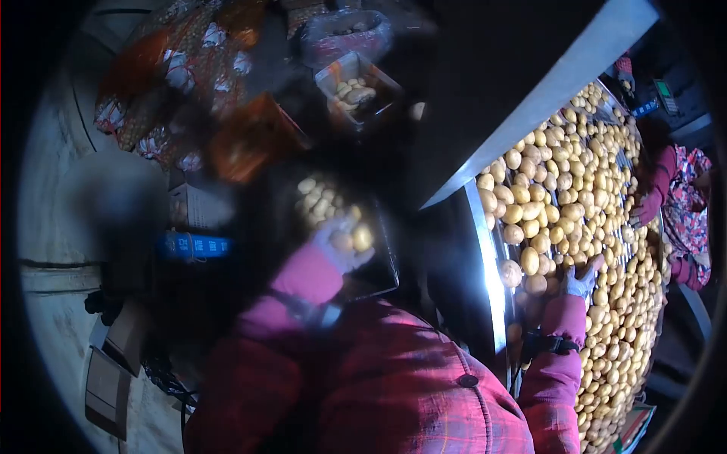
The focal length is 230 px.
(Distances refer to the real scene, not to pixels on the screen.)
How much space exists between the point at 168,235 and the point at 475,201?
2.273 ft

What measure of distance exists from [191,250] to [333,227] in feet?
1.414

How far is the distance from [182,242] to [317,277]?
16.50 inches

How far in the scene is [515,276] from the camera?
37.3cm

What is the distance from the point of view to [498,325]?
1.161 feet

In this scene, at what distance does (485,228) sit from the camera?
1.241 ft

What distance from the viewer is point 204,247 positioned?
0.558 metres

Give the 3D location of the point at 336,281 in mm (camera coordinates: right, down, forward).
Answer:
(-60, 94, 386)

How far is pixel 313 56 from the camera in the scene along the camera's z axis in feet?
3.677

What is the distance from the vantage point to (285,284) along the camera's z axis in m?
0.331

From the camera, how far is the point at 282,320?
0.302 meters

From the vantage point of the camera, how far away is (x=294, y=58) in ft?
4.239

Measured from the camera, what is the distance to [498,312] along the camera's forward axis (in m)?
0.355

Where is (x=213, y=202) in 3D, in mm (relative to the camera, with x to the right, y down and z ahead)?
(-960, -141, 1172)

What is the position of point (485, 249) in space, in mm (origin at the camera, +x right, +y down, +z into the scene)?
(199, 42, 373)
